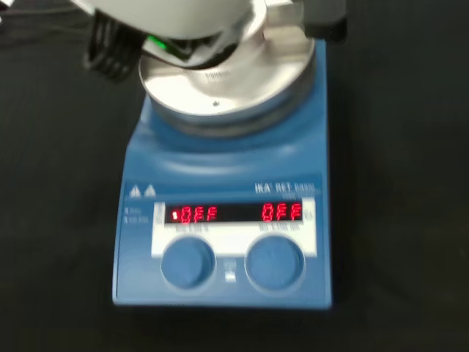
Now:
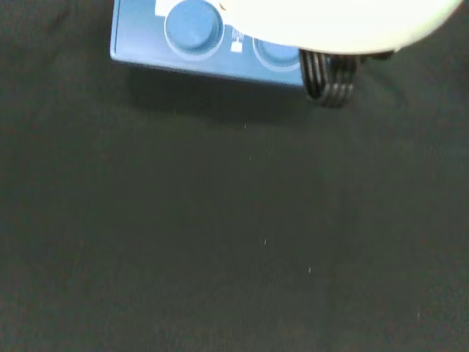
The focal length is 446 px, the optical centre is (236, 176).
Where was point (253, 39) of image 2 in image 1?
[245, 268]
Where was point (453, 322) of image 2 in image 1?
out of view
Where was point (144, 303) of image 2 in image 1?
out of view
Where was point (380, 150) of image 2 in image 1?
out of view
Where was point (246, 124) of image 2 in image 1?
out of view
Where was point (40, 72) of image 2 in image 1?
[52, 324]
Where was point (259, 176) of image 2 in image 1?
out of view
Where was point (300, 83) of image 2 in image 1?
[299, 306]
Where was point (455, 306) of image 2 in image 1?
out of view
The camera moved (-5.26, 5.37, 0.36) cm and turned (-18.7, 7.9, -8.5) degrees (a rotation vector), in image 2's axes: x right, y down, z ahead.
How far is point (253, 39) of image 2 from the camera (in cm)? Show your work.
Same point in image 1: (245, 268)
Lens distortion: small
Corrected for the turn = (245, 268) rotated by (18.7, -7.9, 8.5) degrees = (180, 117)
Disparity in y = 117 - 39 = 78 px
Pixels from centre = 117 - 176 = -59 px
Depth = (focal length * move down - pixels from centre * move ahead) / disparity = (446 * 5.37 - (-59) * 0.36) / 78 = (2395.02 - (-21.24)) / 78 = 2416.26 / 78 = 31.0 cm
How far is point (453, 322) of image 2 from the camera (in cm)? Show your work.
Same point in image 1: out of view, so can't triangulate
Depth by eye: about 30.3 cm
